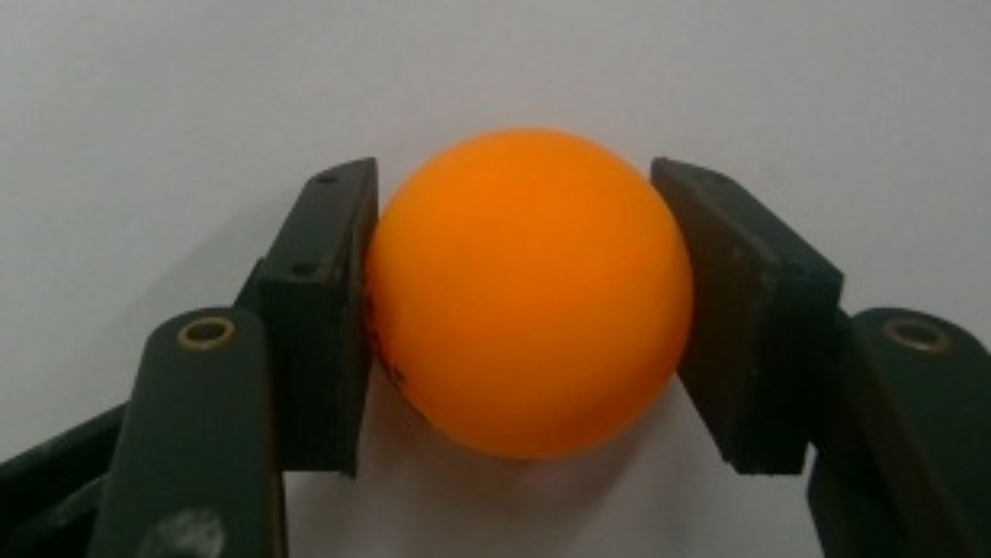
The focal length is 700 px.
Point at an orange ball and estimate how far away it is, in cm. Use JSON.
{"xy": [530, 274], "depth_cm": 7.3}
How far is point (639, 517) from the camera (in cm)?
10.0
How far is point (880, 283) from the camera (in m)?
0.119
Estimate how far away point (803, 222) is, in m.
0.122
